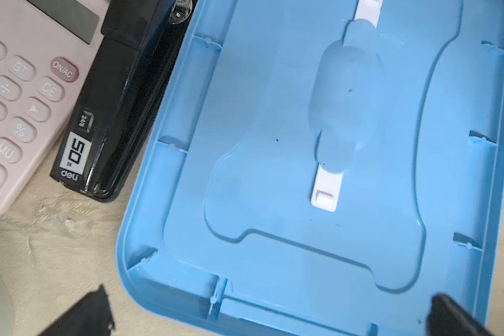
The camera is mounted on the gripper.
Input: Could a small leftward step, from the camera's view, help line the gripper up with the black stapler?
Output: yes
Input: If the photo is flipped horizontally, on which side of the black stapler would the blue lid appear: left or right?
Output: left
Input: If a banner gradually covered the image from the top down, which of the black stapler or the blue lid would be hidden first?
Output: the black stapler
